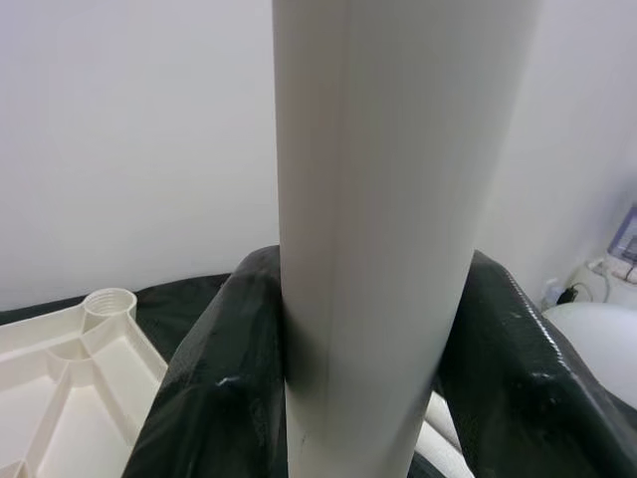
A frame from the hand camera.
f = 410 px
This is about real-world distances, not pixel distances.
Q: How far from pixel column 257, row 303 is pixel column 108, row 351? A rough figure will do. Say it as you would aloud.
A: Forty-eight centimetres.
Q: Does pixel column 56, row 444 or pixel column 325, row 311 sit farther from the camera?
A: Pixel column 56, row 444.
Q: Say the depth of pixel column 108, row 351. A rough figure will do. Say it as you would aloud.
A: Forty-seven centimetres.
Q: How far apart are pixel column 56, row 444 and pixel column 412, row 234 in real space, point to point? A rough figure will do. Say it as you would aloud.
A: Forty-two centimetres.
